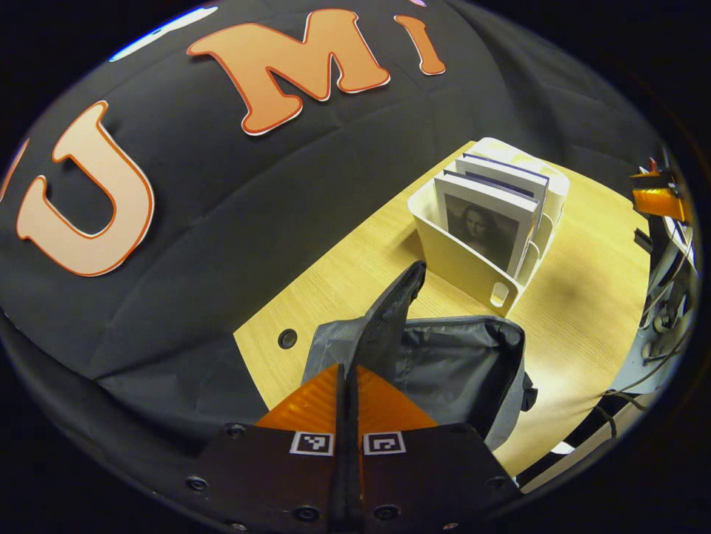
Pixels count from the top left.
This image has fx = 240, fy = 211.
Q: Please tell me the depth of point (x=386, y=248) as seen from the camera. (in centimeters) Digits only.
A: 61
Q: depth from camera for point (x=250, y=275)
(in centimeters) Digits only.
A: 53
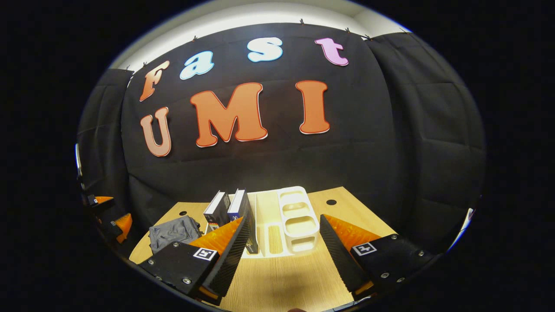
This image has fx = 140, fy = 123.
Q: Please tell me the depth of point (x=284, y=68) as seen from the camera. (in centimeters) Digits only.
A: 59
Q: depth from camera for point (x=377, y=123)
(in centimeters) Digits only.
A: 68
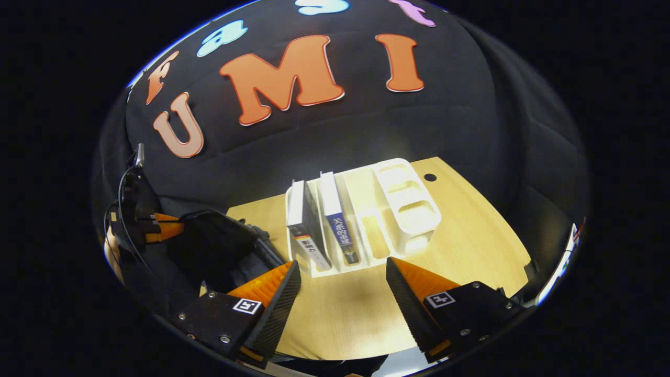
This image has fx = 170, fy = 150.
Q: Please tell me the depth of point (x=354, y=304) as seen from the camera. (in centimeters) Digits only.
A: 34
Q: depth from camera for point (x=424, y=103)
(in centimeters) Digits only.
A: 50
